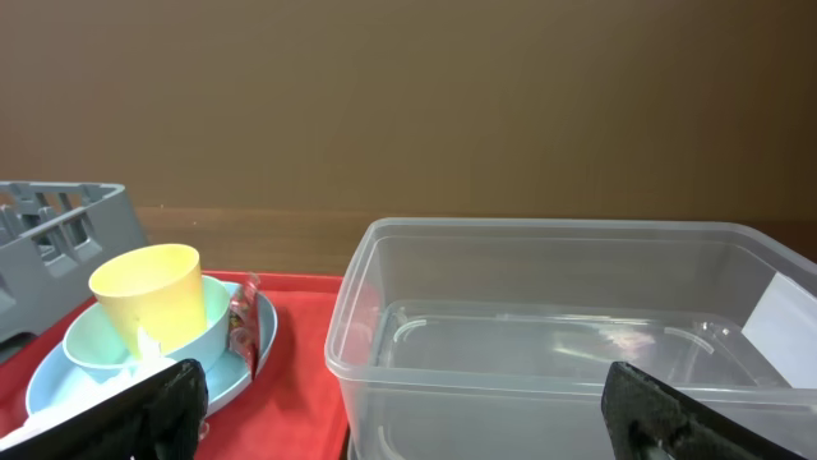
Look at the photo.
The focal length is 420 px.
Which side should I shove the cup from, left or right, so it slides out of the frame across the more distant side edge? Left
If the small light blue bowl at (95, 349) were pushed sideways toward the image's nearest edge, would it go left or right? Left
